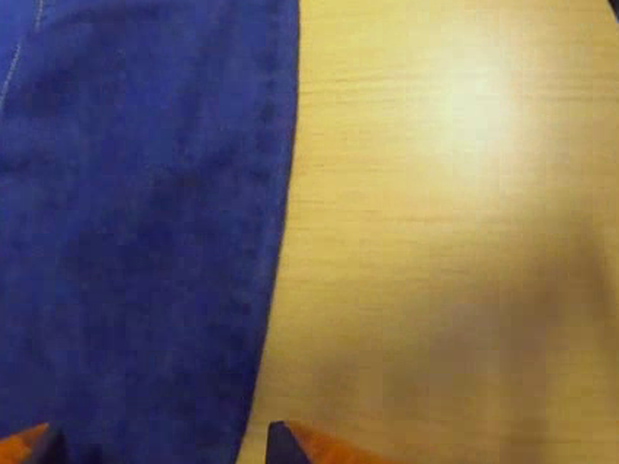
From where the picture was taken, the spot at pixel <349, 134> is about 16.6 cm away.
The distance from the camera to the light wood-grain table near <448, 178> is 15.4 cm.
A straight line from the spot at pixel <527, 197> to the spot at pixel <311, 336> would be 9.0 cm long.
